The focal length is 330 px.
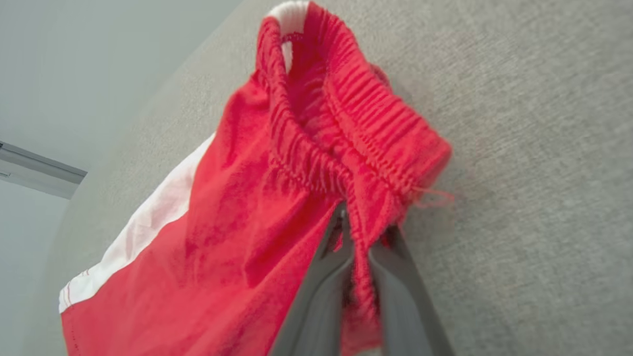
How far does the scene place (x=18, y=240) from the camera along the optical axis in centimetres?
84.6

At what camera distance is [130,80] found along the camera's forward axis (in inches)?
33.78

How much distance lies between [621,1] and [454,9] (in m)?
0.062

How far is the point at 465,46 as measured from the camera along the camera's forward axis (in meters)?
0.131

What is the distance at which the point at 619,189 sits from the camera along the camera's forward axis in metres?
0.083

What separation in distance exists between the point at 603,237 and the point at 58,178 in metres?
1.274

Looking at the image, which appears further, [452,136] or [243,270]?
[243,270]

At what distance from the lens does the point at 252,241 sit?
15.3 cm

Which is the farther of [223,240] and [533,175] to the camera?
[223,240]

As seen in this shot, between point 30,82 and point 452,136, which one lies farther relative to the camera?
point 30,82

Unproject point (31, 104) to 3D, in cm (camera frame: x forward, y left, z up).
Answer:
(87.9, 72.9, 18.8)

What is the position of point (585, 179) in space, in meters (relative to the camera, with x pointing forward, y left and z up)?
(0.089, -0.081, 0.000)

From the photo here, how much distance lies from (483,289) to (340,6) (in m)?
0.181

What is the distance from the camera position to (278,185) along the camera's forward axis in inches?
5.85

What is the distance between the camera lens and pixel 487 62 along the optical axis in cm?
12.2

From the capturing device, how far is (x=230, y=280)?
16.8cm

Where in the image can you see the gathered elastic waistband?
(349, 125)

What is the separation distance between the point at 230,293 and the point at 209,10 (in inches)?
29.09
